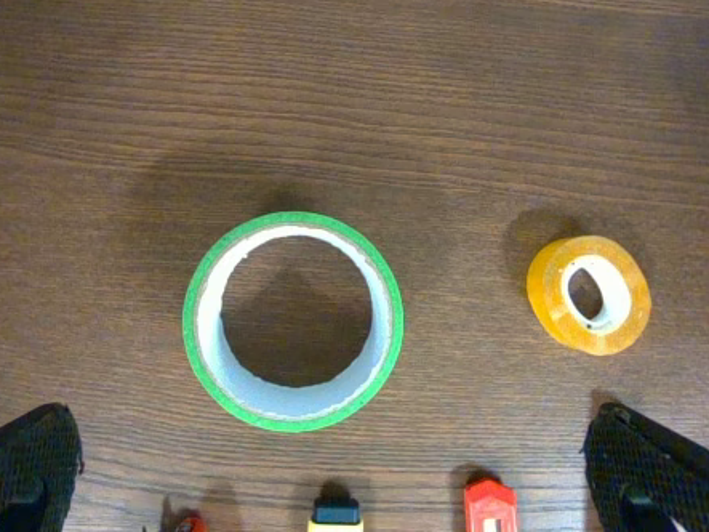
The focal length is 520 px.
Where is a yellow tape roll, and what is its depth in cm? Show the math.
Pixel: (602, 334)
Edge pixels: (544, 248), (634, 339)
Apparent span = √((634 − 544)² + (339 − 248)²) = 128 px
Real span ≈ 6.1 cm
Depth = focal length × real span / apparent span = 520 × 6.1 / 128 = 24.8 cm
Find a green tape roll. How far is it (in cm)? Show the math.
Pixel: (282, 409)
Edge pixels: (183, 322), (402, 322)
Apparent span = 402 − 183 = 219 px
Real span ≈ 8.9 cm
Depth = focal length × real span / apparent span = 520 × 8.9 / 219 = 21.1 cm
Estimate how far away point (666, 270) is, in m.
0.270
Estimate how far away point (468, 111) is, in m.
0.271
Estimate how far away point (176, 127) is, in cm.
26.5
